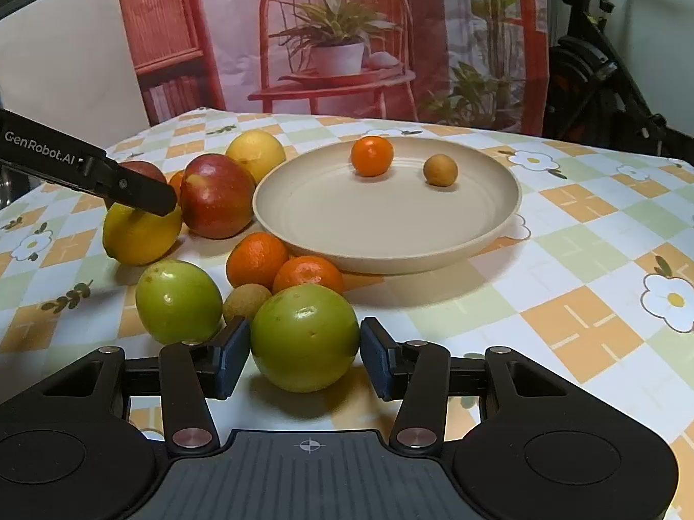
If a portrait-mode effect kept the foreground crisp and blurred the background, which of the green fruit at (304, 342) or the lemon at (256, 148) would end up sharper?

the green fruit

If this scene were split into depth-ordered layers for compositing, would the layer for the lemon sit above the layer for the orange at (256, 261)?

no

